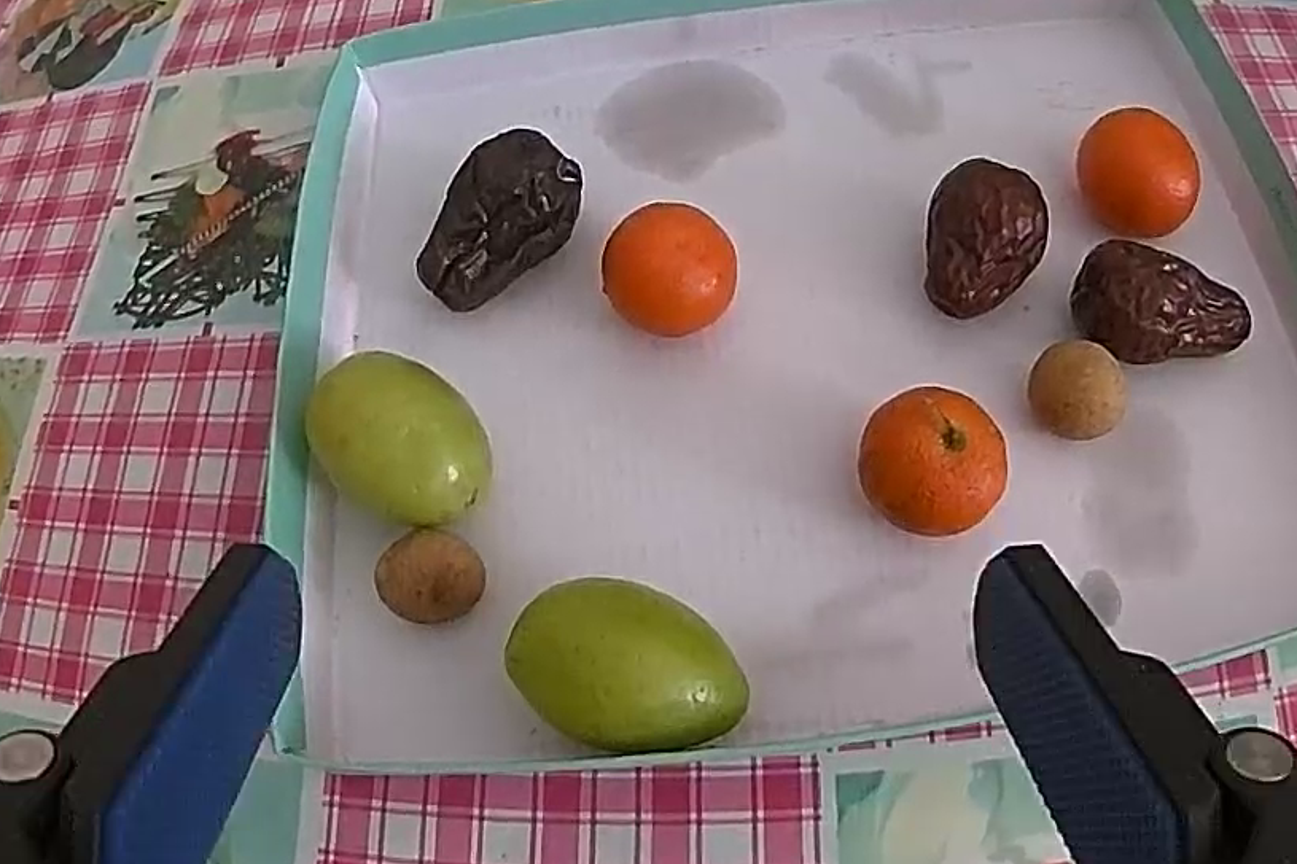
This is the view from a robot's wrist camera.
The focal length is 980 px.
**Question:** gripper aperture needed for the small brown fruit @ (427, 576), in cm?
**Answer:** Close to 2.5 cm.

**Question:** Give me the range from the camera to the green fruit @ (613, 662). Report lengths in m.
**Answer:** Close to 0.198 m.

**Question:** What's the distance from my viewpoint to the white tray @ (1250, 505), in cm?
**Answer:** It's 22.7 cm away.

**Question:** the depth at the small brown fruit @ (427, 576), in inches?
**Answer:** 9.1 in, roughly.

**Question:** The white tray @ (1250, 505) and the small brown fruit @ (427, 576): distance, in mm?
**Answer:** Around 222 mm.

